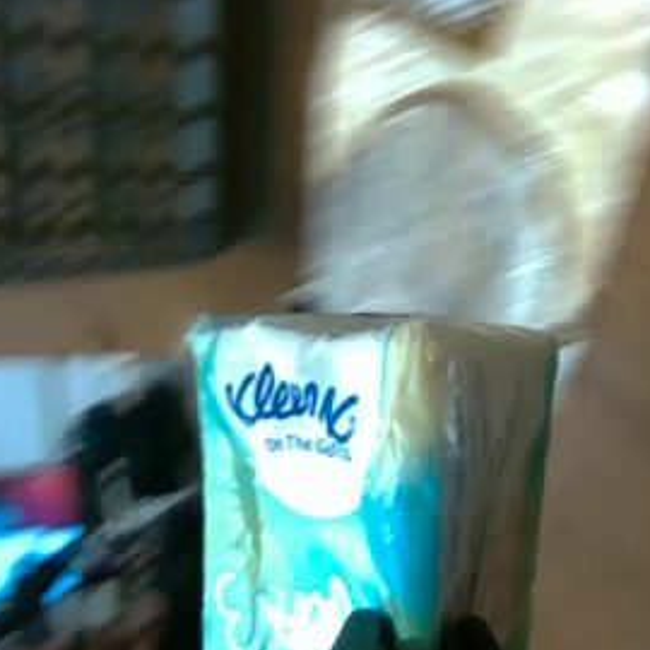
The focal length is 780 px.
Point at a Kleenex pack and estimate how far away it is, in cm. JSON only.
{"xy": [376, 415], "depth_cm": 8.6}
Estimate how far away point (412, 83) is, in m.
0.23
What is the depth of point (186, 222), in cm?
49.4
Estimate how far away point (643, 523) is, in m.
0.20
